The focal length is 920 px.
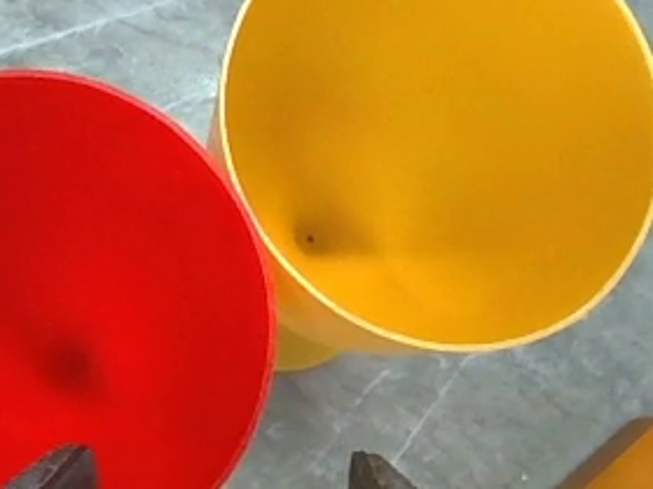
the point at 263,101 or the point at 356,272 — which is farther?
the point at 356,272

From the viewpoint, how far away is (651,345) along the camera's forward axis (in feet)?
1.162

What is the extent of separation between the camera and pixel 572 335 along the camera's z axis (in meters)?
0.347

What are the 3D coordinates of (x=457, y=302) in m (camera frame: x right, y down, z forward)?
(0.031, 0.014, 0.219)

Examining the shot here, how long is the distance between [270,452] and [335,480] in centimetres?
2.5

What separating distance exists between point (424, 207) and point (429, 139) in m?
0.020

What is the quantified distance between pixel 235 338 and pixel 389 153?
97 millimetres

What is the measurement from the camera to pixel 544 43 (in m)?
0.194

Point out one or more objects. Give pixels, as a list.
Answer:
- red glass (15, 298)
- orange glass (445, 125)

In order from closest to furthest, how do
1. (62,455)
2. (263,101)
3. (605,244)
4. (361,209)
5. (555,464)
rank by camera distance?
(62,455) < (605,244) < (263,101) < (361,209) < (555,464)

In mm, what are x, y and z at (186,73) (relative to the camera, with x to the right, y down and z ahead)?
(-50, -59, 330)

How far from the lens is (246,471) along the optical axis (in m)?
0.309

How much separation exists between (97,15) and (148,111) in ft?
0.628

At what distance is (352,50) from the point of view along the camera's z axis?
0.697 feet

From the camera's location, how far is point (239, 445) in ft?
0.484

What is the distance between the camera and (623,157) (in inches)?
7.28

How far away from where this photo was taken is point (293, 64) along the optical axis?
0.207 metres

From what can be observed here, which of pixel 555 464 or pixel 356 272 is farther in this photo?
pixel 555 464
